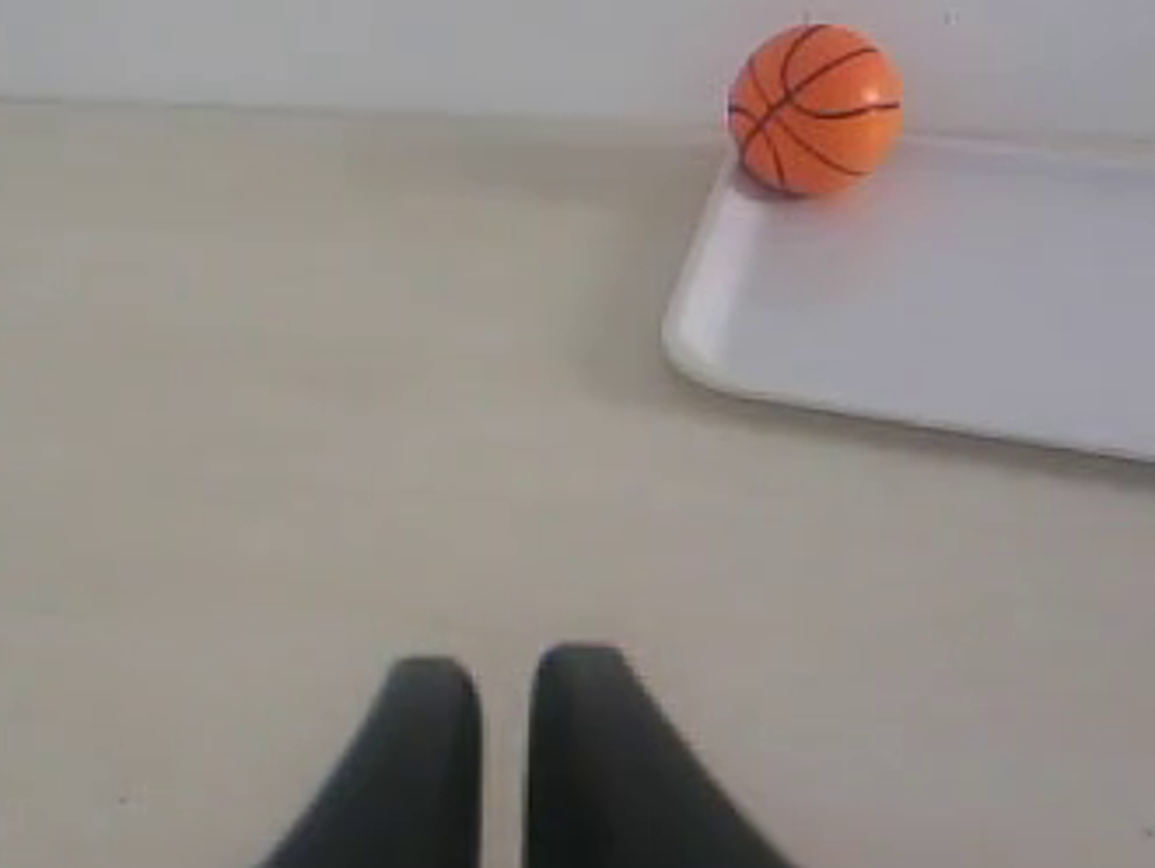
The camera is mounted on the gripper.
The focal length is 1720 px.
**Question:** What would you say the width of the ball is? Use inches. Reply in plain English.
**Answer:** Around 2 inches, I'd say.

**Question:** Give me the range from the camera to the tray. Use inches. Reply in plain English.
**Answer:** Roughly 22 inches from the viewpoint.

**Question:** Give me the depth of the ball. Use inches. Reply in plain English.
**Answer:** The depth is 23 inches.

